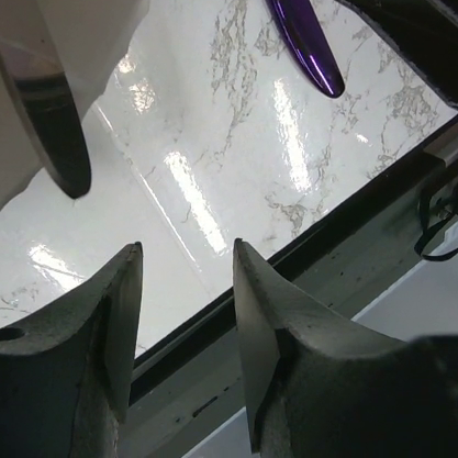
Operator: Is the arm lined up on the glossy purple spoon at (288,1), give or take 40mm?
Robot: no
